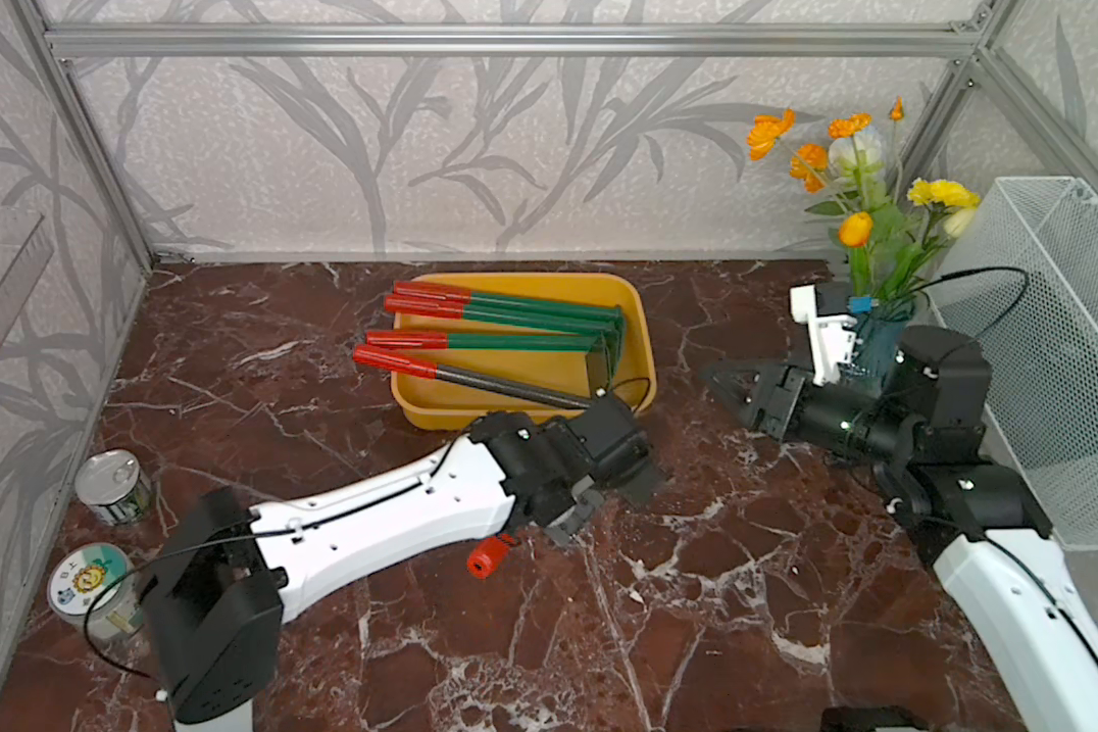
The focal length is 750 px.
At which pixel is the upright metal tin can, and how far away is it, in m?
(111, 482), 0.915 m
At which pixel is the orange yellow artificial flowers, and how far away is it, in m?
(892, 232), 0.890 m
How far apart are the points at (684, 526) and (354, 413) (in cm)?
46.1
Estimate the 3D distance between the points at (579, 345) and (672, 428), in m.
0.177
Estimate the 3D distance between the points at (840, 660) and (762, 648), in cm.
8.7
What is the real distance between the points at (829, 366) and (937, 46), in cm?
56.4
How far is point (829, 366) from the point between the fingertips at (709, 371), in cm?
11.0
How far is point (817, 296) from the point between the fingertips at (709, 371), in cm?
12.3
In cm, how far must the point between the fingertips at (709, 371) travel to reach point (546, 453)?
24.7
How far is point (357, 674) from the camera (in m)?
0.828
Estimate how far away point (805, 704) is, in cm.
81.1
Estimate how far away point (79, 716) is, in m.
0.802
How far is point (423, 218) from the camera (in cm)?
122.3
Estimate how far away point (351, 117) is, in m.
1.080
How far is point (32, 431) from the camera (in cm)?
97.4
